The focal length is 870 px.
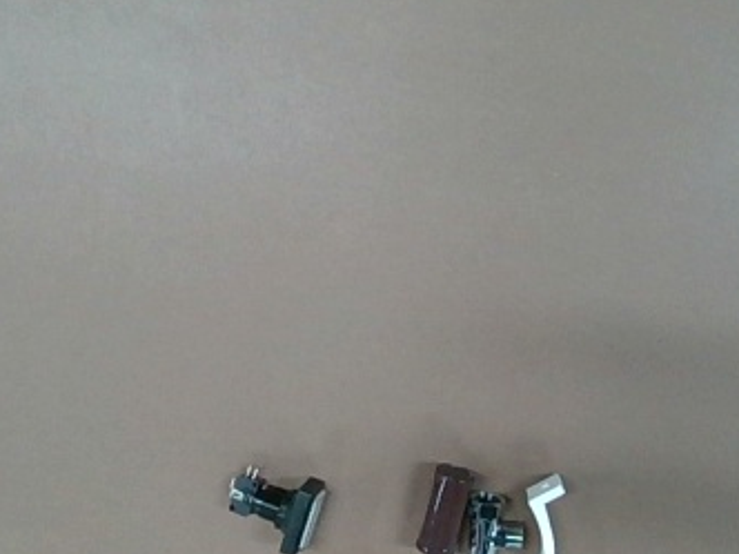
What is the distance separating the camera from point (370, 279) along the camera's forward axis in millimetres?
595

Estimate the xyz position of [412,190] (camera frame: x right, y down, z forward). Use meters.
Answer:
(0.029, -0.057, 0.588)

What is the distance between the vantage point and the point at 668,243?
586 mm

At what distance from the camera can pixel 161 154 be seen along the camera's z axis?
0.59 meters

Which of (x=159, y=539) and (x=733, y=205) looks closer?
(x=733, y=205)

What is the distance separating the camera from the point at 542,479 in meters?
0.60

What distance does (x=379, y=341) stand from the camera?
599mm

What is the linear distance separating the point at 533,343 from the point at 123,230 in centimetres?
29.3

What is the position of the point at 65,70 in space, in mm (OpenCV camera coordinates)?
(-204, -138, 587)

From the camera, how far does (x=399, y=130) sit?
584 mm

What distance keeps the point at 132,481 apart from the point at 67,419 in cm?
6.5

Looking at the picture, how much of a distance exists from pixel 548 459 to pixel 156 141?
0.35m

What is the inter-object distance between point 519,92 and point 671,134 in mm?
102

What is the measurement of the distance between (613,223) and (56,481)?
0.44m

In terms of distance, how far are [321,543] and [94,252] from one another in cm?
26.4

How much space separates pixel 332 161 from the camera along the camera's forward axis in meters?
0.59

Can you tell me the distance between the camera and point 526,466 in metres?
0.60

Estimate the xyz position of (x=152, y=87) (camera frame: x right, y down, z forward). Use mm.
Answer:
(-145, -125, 587)

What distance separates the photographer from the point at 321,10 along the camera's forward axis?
57.8cm
